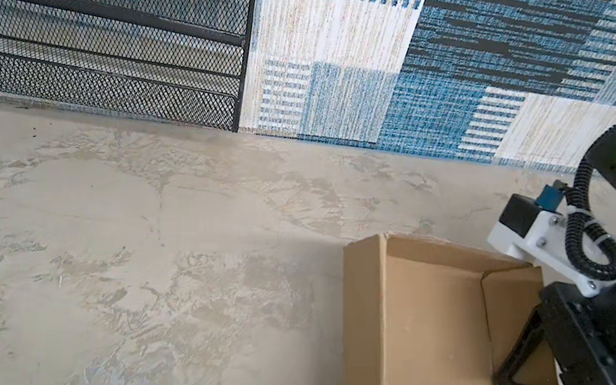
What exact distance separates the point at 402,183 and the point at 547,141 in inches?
11.89

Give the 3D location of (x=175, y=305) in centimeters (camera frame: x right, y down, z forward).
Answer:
(-12.5, 9.8, 36.8)

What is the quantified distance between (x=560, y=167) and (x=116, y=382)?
0.758 meters

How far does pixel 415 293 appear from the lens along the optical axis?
35.4 cm

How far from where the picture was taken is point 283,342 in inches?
14.45

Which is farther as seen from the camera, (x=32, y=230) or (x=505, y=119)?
(x=505, y=119)

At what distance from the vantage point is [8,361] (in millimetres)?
297

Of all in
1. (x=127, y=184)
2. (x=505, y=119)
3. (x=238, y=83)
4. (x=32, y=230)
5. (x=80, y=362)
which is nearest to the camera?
(x=80, y=362)

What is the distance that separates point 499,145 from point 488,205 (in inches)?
6.26

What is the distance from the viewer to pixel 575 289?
0.283 metres

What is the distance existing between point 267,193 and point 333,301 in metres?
0.163

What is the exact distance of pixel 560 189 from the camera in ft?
1.051

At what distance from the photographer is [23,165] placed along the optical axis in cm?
45.3

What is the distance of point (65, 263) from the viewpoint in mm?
372

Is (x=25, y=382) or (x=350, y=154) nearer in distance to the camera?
(x=25, y=382)

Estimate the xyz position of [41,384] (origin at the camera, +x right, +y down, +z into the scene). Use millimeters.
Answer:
(-204, 137, 292)

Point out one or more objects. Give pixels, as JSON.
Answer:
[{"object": "black mesh shelf rack", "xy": [93, 3]}]

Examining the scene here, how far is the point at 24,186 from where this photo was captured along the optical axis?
0.429m
